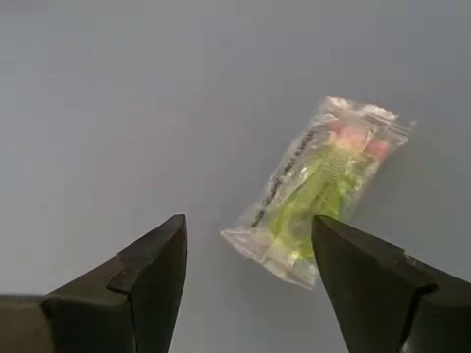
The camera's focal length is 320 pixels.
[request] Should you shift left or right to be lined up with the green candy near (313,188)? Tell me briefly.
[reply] Hmm, right.
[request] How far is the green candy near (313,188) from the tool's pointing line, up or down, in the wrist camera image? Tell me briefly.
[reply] Just 10 mm up.
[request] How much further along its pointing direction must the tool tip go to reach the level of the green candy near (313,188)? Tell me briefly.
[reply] 19 mm from the fingertips.
